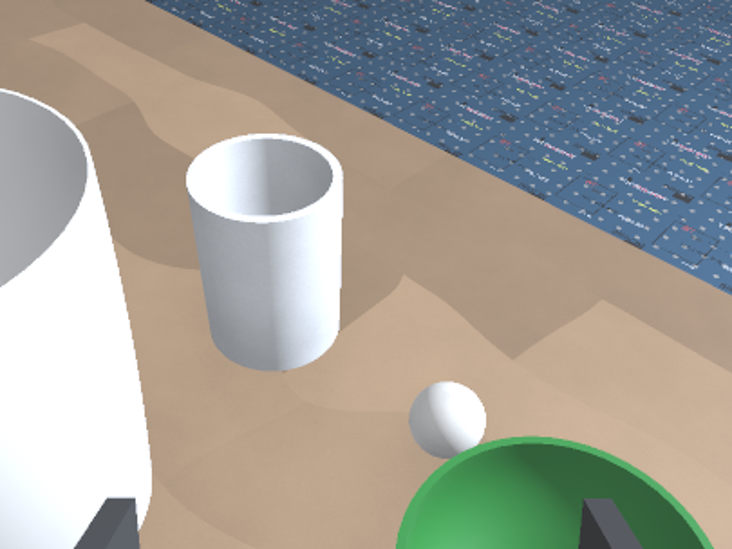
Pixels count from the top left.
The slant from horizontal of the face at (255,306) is 90°.
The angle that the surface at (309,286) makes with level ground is 90°.
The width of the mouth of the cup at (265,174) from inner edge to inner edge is 0.04 metres.
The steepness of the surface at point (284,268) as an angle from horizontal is 90°.
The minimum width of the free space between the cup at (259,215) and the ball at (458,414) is 0.05 metres.
